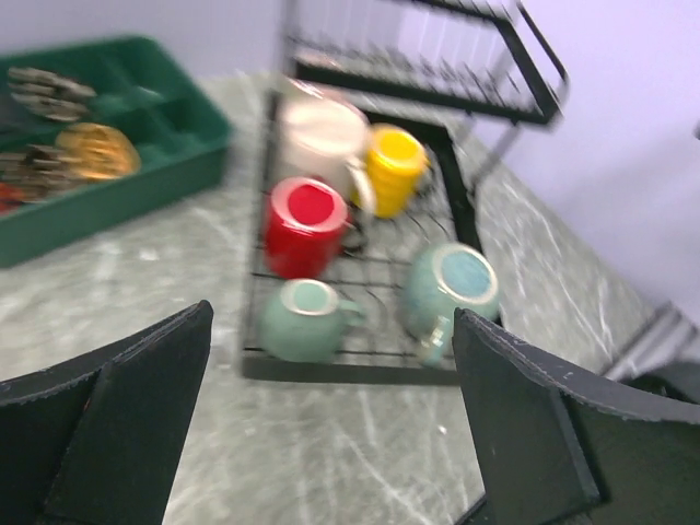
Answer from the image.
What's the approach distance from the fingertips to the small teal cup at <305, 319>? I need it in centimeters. 13.7 centimeters.
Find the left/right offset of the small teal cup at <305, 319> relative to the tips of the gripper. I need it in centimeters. Left 3.6 centimeters.
